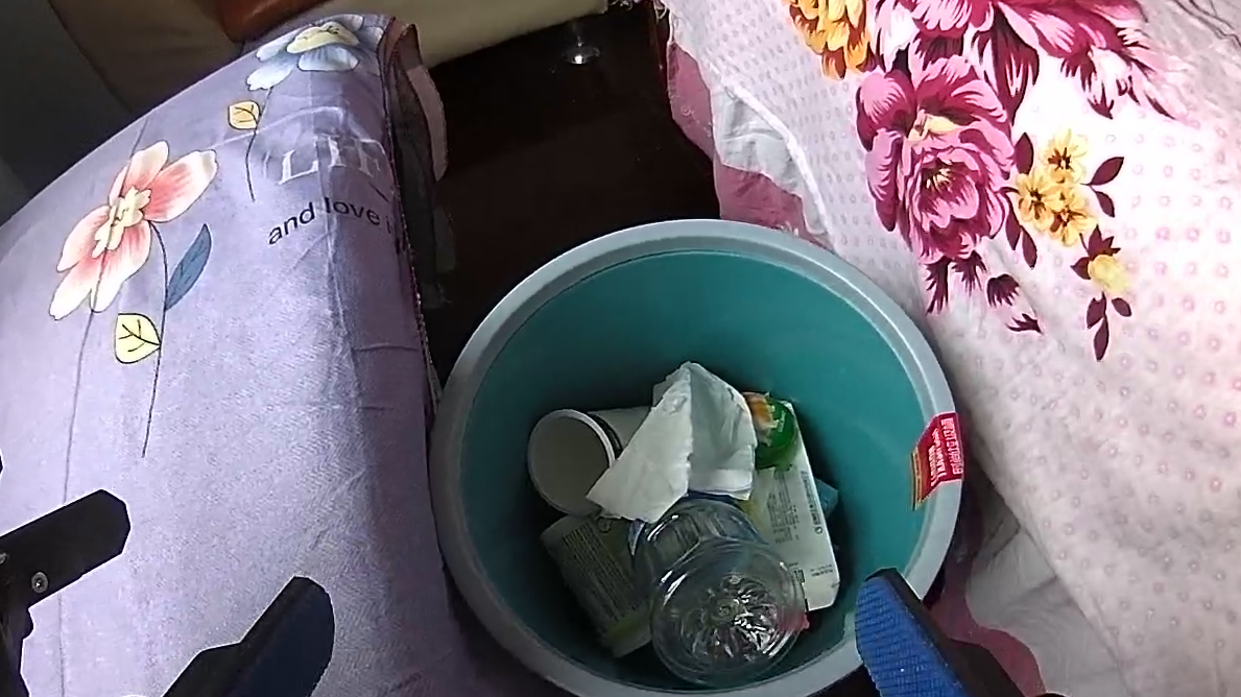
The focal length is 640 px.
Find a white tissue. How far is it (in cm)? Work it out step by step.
Position in the image: (694, 442)
Endpoints: (637, 429), (743, 498)
Apparent size = √((743 − 637)² + (498 − 429)²) = 126 px
True size ≈ 6.7 cm
Distance from the camera = focal length × true size / apparent size = 640 × 6.7 / 126 = 34.0 cm
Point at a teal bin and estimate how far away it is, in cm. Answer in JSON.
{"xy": [746, 302], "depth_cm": 34.4}
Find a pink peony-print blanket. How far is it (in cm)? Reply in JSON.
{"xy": [989, 52], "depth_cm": 21.9}
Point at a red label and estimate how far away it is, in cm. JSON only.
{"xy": [937, 457], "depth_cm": 24.4}
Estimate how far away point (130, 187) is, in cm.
37.0
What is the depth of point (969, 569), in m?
0.362
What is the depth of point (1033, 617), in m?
0.310
